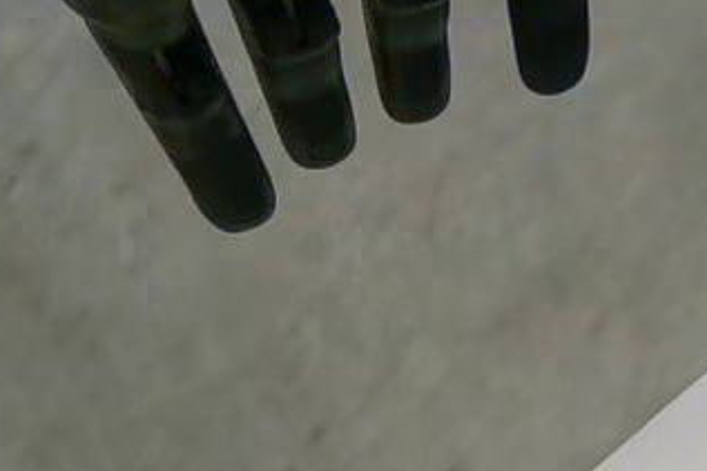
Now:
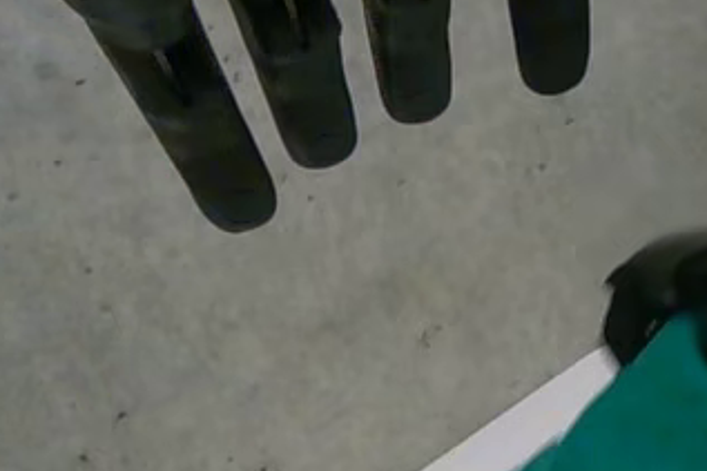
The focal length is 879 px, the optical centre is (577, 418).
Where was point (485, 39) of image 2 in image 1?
[623, 14]
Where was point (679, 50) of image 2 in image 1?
out of view
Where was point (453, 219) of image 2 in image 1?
[611, 203]
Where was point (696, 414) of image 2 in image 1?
moved
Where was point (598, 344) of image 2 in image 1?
out of view
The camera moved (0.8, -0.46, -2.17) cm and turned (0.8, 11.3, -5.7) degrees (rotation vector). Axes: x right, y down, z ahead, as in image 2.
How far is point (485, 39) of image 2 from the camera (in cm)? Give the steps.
In image 1: (623, 14)
Lens distortion: small
Corrected for the turn = (623, 14) rotated by (-0.8, -11.3, 5.7) degrees = (489, 25)
Disparity in y = 25 - 39 = -14 px
Pixels from centre = 25 - 418 = -393 px
Depth = (focal length * move down - pixels from centre * move ahead) / disparity = (879 * (-0.46) - (-393) * (-2.17)) / (-14) = (-404.34 - 852.81) / (-14) = -1257.15 / (-14) = 89.8 cm
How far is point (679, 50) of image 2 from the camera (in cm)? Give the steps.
In image 1: out of view, so can't triangulate
Estimated depth: about 113.3 cm
